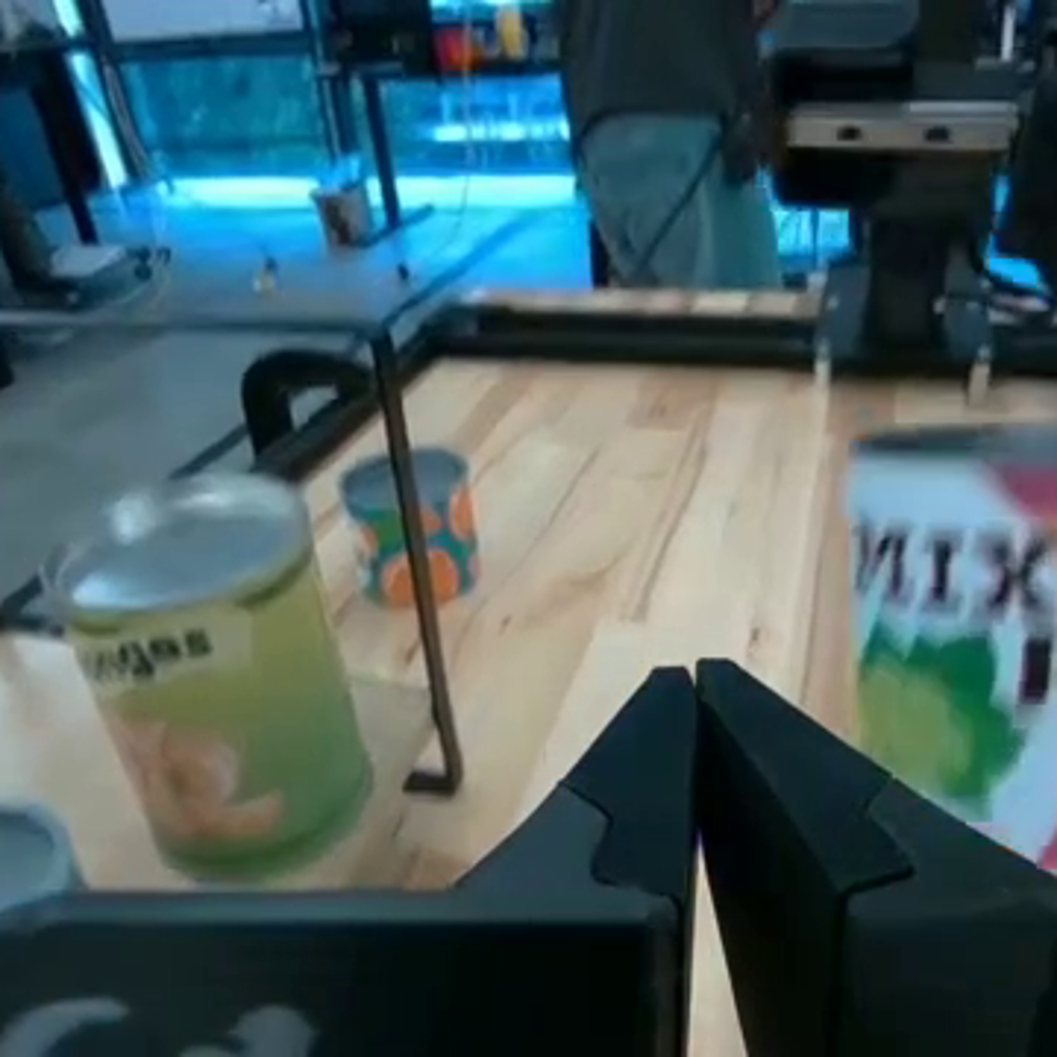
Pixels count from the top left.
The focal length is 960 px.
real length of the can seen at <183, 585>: 4.4 in
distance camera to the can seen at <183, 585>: 9.0 in
